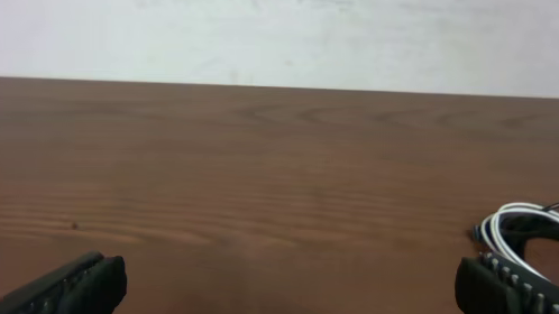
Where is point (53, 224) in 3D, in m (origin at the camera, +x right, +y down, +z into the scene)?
(-0.203, 0.061, 0.335)

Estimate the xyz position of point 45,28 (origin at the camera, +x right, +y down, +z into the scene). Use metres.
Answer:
(-0.364, -0.200, 0.570)

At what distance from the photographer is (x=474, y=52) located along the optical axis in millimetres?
572

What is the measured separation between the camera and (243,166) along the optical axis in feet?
1.371

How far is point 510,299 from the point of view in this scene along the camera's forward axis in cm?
7.7

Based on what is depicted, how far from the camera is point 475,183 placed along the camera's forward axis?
40.3cm

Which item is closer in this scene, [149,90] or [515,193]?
[515,193]

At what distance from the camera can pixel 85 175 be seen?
1.298 feet

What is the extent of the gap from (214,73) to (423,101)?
0.345 metres

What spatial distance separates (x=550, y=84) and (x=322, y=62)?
0.396m

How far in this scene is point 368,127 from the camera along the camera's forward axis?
0.504 m

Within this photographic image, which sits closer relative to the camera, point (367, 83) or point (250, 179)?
point (250, 179)

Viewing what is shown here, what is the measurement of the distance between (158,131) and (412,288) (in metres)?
0.351

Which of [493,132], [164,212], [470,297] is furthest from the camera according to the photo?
[493,132]

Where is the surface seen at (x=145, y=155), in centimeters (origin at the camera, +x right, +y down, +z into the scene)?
(-15.6, -0.2, 43.2)

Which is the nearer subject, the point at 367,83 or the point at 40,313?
the point at 40,313

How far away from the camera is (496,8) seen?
535 mm

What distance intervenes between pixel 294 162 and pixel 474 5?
38.1cm

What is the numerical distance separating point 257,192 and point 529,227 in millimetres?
257

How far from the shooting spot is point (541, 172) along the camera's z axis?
0.424 m

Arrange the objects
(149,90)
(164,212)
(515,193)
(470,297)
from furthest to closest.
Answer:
(149,90)
(515,193)
(164,212)
(470,297)

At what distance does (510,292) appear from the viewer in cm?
7.6
